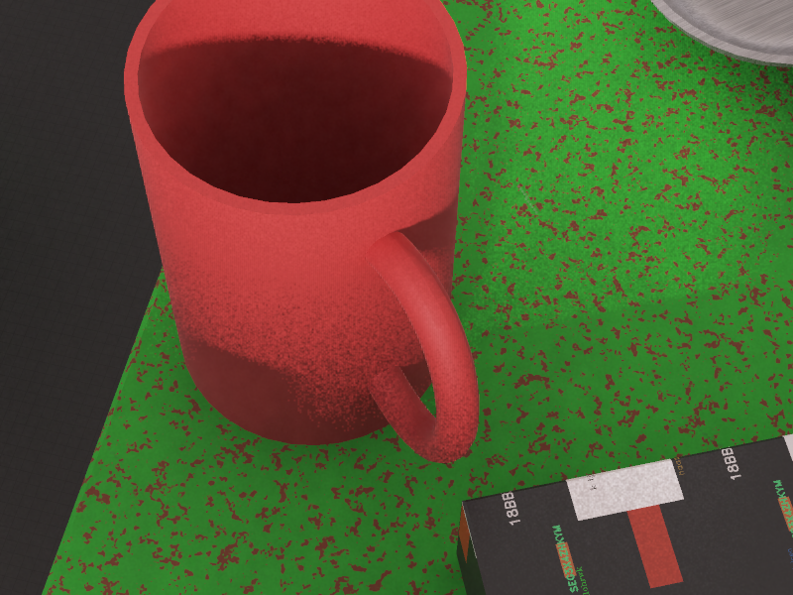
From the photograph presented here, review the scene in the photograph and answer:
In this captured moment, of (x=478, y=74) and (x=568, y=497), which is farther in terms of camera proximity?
(x=478, y=74)

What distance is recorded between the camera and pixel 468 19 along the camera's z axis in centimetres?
51.7

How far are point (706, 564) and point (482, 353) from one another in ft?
0.318

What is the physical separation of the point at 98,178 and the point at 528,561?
1.198m

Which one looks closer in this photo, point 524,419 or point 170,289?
point 170,289

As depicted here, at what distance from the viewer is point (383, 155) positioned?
0.442m

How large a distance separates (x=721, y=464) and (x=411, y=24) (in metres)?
0.130

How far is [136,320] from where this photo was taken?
1.461 m

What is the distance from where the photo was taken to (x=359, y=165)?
0.452m

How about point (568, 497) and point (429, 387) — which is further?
point (429, 387)

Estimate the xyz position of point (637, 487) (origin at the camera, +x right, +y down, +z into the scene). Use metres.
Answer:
(0.058, 0.046, 0.399)

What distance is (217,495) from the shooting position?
43.7 centimetres

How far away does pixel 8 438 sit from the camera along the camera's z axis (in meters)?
1.403

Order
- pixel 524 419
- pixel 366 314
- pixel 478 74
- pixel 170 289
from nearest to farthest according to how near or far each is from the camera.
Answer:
pixel 366 314
pixel 170 289
pixel 524 419
pixel 478 74

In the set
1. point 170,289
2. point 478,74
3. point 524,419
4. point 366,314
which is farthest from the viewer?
point 478,74

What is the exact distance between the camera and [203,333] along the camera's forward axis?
1.346 ft

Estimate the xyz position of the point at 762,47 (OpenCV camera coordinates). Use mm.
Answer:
(112, -76, 506)

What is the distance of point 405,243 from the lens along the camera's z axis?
0.361 metres

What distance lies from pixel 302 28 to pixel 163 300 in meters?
0.100

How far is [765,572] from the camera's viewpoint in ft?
1.276

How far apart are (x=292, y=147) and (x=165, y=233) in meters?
0.075

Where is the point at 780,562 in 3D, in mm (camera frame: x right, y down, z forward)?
(90, 62, 390)

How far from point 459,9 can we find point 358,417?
0.494ft
